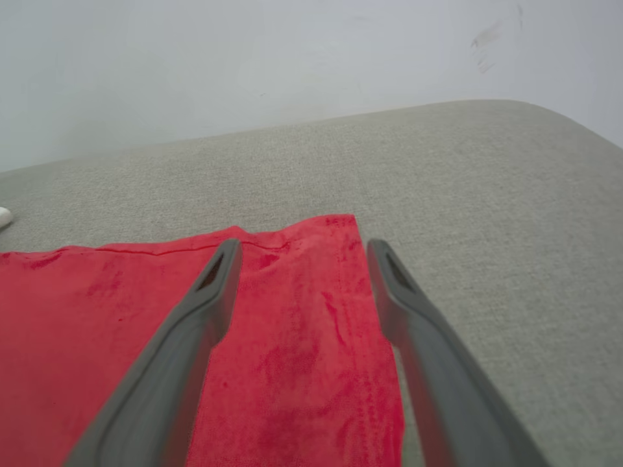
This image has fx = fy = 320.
<question>Report the depth value at the spot at pixel x=514, y=38. Answer in a sentence.</question>
<answer>From the lens, the spot at pixel x=514, y=38 is about 19.9 inches away.</answer>
<question>Estimate the distance between the camera and the spot at pixel x=224, y=50. Answer in a sentence.</question>
<answer>Looking through the camera, the spot at pixel x=224, y=50 is about 18.6 inches away.</answer>
<question>At which pixel can you see any hem, and how far away, in inches?</question>
<answer>x=301, y=338, 6.0 inches</answer>
